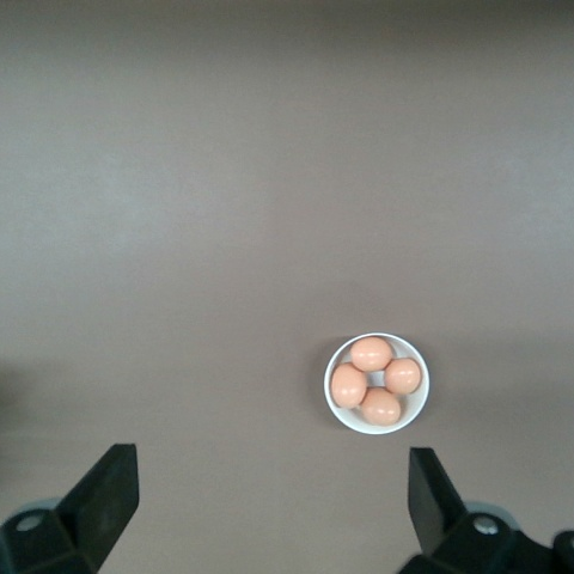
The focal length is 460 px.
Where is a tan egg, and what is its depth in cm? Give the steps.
Pixel: (402, 373)
Endpoints: (384, 376), (421, 376)
Apparent span = 421 - 384 = 37 px
Physical span ~ 4.2 cm
Depth = focal length * physical span / apparent span = 460 * 4.2 / 37 = 52.2 cm
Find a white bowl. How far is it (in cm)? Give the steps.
Pixel: (413, 403)
Endpoints: (324, 383), (429, 383)
Apparent span = 429 - 324 = 105 px
Physical span ~ 12.1 cm
Depth = focal length * physical span / apparent span = 460 * 12.1 / 105 = 53.0 cm
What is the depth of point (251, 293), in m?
0.570
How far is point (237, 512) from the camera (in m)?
0.596
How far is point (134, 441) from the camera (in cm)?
59.2
